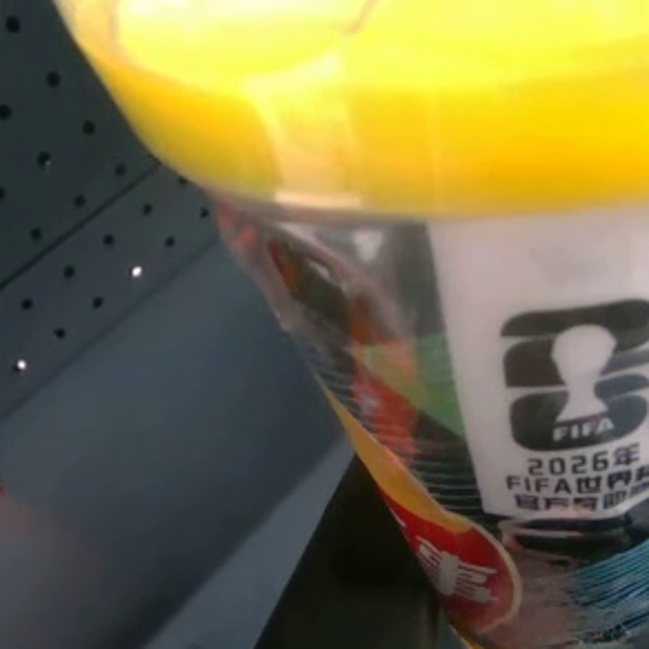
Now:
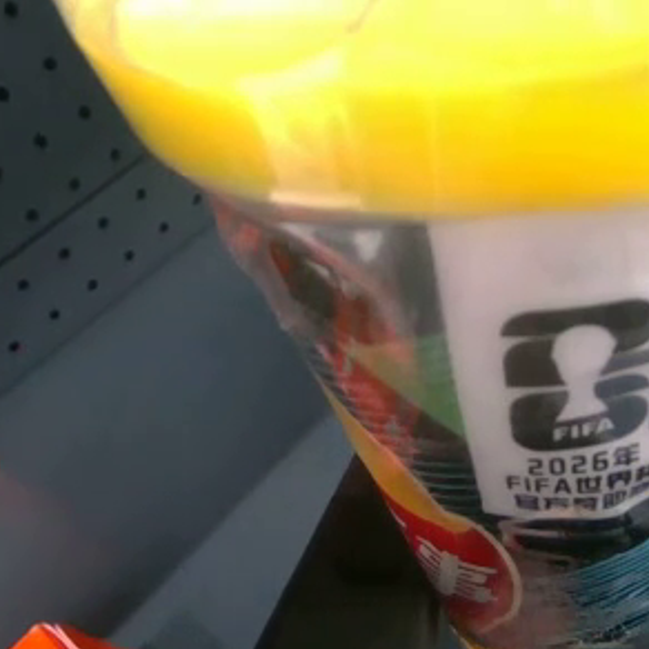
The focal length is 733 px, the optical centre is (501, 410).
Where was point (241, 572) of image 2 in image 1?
[252, 603]
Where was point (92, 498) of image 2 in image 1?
[99, 526]
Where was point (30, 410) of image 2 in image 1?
[34, 432]
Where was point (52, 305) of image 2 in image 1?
[56, 324]
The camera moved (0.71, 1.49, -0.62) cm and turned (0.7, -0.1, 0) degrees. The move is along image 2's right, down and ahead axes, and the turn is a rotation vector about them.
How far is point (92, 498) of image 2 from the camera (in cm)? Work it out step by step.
In image 1: (99, 526)
Lens distortion: small
With the camera's turn undone = (99, 526) rotated by (-0.7, 0.1, 0) degrees = (100, 535)
Shift in y = 535 - 498 = 37 px
Pixels from centre = 535 - 410 = 125 px
Depth = (focal length * move down - pixels from centre * move ahead) / shift = (733 * 1.49 - 125 * (-0.62)) / 37 = (1092.17 - (-77.5)) / 37 = 1169.67 / 37 = 31.6 cm
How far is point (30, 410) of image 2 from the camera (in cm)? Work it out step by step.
In image 1: (34, 432)
Lens distortion: small
With the camera's turn undone = (34, 432) rotated by (-0.7, 0.1, 0) degrees = (36, 441)
Shift in y = 441 - 410 = 31 px
Pixels from centre = 441 - 410 = 31 px
Depth = (focal length * move down - pixels from centre * move ahead) / shift = (733 * 1.49 - 31 * (-0.62)) / 31 = (1092.17 - (-19.22)) / 31 = 1111.39 / 31 = 35.9 cm
